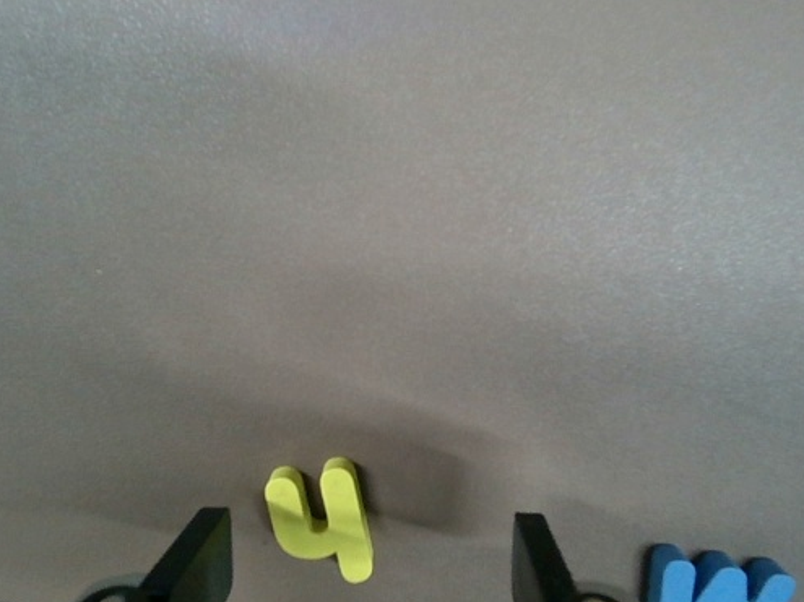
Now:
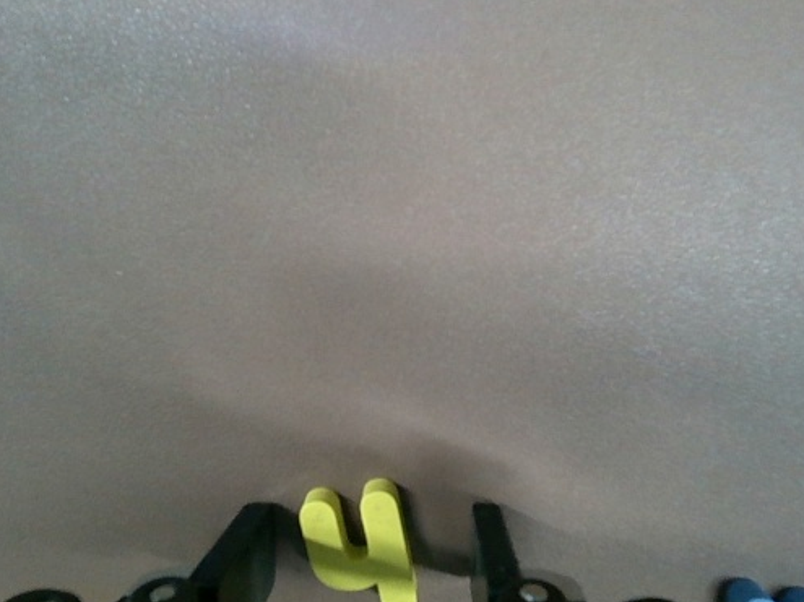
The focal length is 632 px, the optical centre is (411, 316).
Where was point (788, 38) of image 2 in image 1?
[694, 64]
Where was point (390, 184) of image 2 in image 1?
[345, 191]
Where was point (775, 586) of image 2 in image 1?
[694, 550]
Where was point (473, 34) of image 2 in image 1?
[417, 59]
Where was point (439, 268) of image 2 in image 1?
[389, 267]
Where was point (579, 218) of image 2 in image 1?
[513, 222]
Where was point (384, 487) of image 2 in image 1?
[342, 465]
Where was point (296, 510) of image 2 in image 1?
[262, 486]
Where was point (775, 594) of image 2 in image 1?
[694, 557]
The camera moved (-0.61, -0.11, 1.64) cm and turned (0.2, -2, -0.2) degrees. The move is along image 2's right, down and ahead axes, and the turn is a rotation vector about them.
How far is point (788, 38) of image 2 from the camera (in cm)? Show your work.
In image 1: (694, 64)
Lens distortion: small
With the camera's turn undone = (694, 64) rotated by (-0.2, 2, 0.2) degrees = (721, 63)
Parallax in x = 721 - 788 = -67 px
Pixels from centre = 721 - 411 = 310 px
Depth = (focal length × move right - pixels from centre × move ahead) / parallax = (632 × (-0.61) - 310 × 1.64) / (-67) = (-385.52 - 508.4) / (-67) = -893.92 / (-67) = 13.3 cm
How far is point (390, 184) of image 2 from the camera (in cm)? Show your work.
In image 1: (345, 191)
Lens distortion: small
With the camera's turn undone = (345, 191) rotated by (-0.2, 2, 0.2) degrees = (368, 193)
Parallax in x = 368 - 390 = -22 px
Pixels from centre = 368 - 411 = -43 px
Depth = (focal length × move right - pixels from centre × move ahead) / parallax = (632 × (-0.61) - (-43) × 1.64) / (-22) = (-385.52 - (-70.52)) / (-22) = -315 / (-22) = 14.3 cm
